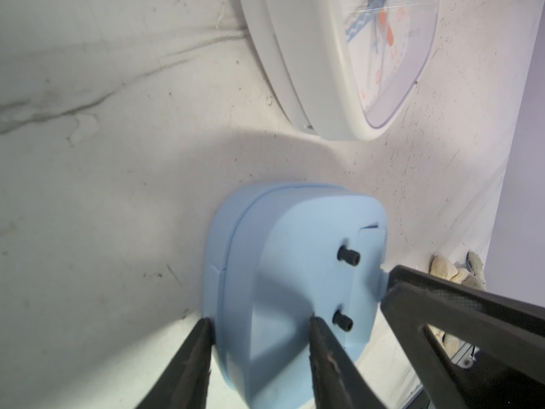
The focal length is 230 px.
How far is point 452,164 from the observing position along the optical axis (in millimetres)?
291

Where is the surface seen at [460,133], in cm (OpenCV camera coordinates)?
(23.2, -8.2, 29.3)

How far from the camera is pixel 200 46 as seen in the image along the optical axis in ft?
0.285

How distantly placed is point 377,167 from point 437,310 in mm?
111

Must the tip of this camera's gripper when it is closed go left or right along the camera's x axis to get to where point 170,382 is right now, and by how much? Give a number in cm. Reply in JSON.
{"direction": "left", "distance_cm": 2.3}

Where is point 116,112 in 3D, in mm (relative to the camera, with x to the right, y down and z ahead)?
(-53, -29, 75)

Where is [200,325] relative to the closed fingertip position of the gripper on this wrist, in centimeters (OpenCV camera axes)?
(-2.2, -0.8, -1.2)

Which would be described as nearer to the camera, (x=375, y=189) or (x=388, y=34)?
(x=388, y=34)

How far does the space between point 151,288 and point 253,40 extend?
0.104 metres

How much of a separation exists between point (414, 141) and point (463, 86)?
0.129m

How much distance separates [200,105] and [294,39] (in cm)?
4.2

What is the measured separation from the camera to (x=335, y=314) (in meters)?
0.108

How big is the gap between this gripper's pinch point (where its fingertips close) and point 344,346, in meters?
0.048

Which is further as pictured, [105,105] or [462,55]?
[462,55]

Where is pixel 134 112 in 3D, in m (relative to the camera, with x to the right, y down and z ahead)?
(-0.048, -0.030, 0.078)

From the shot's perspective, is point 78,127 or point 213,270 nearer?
point 78,127

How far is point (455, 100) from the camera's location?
26.4 cm

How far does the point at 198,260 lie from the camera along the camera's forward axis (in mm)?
103

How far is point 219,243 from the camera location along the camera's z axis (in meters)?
0.090

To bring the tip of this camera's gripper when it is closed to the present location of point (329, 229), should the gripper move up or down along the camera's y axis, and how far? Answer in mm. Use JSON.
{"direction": "up", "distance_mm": 40}

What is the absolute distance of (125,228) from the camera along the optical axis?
8.2 cm

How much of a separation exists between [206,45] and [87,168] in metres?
0.061

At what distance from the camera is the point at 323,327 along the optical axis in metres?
0.089

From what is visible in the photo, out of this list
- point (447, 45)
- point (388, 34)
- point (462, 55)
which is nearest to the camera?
point (388, 34)

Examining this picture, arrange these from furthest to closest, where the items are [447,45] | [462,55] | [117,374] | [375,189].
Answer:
[462,55], [447,45], [375,189], [117,374]

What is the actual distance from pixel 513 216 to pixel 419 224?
481 millimetres

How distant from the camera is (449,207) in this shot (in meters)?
0.311
